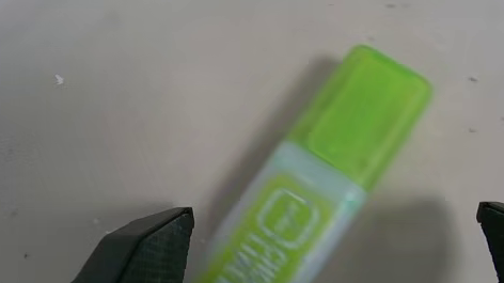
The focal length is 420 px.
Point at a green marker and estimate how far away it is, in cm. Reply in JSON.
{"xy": [288, 248], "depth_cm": 10.1}
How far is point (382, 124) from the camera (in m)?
0.11
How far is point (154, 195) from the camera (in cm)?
12.6
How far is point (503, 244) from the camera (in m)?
0.09
